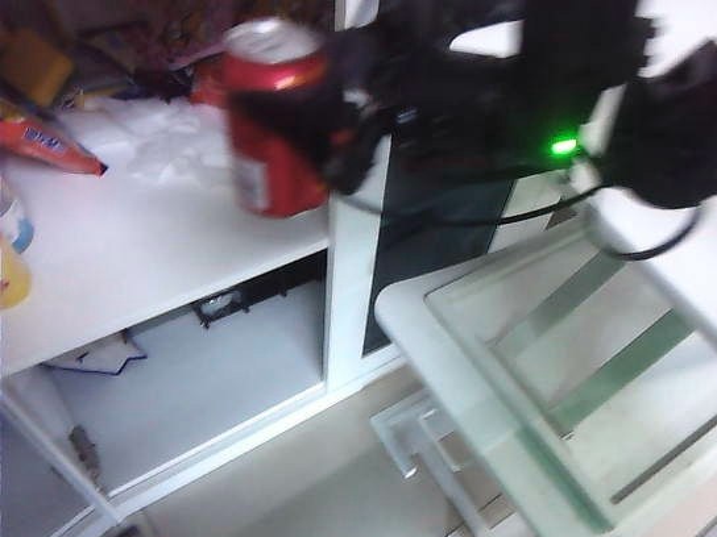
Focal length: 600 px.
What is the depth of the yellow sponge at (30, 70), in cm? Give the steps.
Physical size ~ 6.9 cm
Endpoints: (16, 89), (50, 45)
Size in pixels = sqrt((50 - 16)**2 + (89 - 45)**2) = 56 px
Distance from the camera = focal length * physical size / size in pixels = 600 * 6.9 / 56 = 73.9 cm
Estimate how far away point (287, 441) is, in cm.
114.6
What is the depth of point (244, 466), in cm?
110.5
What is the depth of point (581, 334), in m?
0.875
